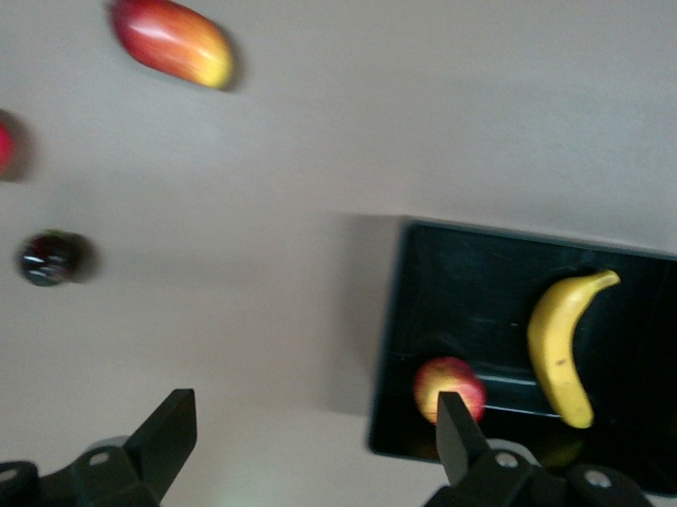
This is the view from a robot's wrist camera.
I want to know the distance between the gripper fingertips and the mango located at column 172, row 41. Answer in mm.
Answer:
Approx. 364 mm
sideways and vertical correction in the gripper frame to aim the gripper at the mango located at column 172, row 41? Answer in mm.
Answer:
145 mm to the left; 242 mm up
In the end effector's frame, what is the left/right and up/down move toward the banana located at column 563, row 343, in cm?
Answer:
24.9 cm to the right; 5.5 cm down
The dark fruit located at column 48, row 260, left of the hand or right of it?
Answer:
Left
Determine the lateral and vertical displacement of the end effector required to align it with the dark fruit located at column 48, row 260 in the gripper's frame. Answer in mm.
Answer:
307 mm to the left; 35 mm up
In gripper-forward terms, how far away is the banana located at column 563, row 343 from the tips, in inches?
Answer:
Approx. 10.7 in
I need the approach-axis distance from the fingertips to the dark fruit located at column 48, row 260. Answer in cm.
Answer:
Approx. 27.8 cm
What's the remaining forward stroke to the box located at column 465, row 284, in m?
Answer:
Approx. 0.305 m
